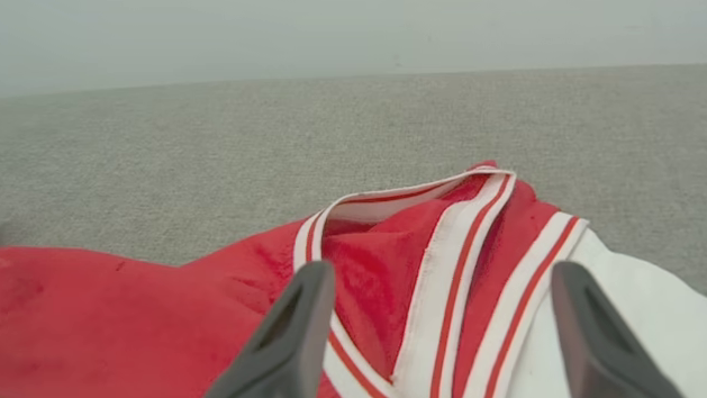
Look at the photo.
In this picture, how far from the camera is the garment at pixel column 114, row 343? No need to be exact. Around 9 inches.
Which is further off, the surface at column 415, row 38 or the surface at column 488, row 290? The surface at column 415, row 38.
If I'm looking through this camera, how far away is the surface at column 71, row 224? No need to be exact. Around 13 inches.
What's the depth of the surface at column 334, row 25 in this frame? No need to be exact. Around 24 inches.
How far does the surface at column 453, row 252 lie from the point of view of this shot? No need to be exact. Around 9 inches.
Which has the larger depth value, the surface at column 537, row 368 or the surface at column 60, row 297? The surface at column 60, row 297.
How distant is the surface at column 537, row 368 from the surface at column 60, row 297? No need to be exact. Around 8 inches.
